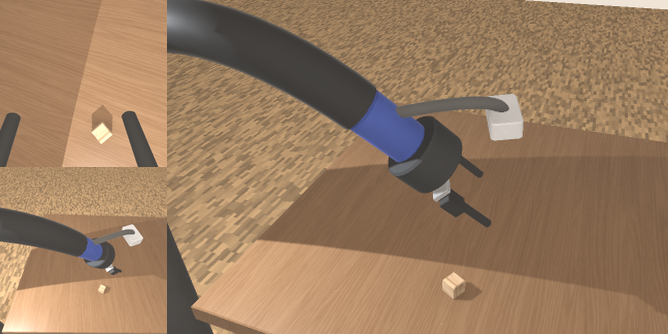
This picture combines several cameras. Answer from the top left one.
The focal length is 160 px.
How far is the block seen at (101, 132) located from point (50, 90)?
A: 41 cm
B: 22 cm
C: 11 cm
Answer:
C
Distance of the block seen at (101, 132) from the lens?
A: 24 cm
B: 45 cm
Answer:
A
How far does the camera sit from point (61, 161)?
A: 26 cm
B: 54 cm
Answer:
A
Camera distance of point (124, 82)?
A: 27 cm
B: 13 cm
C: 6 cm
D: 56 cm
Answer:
A
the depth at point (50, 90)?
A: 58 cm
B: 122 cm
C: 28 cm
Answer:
C
